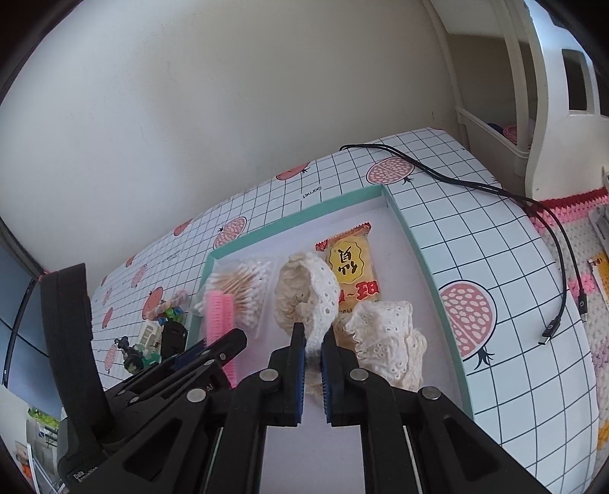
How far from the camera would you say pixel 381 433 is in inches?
1.96

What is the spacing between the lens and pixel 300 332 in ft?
0.36

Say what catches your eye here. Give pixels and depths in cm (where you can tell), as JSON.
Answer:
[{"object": "crocheted mat", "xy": [571, 236]}, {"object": "lace cloth", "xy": [308, 288]}, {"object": "plain wall", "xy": [228, 114], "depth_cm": 37.3}, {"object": "charging cable", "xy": [495, 190]}]

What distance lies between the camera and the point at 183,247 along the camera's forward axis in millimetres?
419

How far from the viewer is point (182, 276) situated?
0.36m

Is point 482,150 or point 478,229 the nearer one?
point 478,229

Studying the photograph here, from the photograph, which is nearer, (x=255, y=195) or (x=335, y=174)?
(x=335, y=174)

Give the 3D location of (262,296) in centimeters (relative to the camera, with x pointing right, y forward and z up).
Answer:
(-4.5, 22.2, -2.7)

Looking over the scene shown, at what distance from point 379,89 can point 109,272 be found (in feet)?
3.91

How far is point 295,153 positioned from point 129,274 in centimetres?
54.8

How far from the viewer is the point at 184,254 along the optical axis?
0.40 metres

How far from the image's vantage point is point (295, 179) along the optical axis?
36.8cm

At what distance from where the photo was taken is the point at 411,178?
255 millimetres

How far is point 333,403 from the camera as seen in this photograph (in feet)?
0.22

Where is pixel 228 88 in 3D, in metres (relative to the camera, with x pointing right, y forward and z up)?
(-0.153, 0.329, 0.345)

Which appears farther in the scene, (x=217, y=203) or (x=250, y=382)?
(x=217, y=203)

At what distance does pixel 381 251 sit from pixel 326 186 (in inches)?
6.09
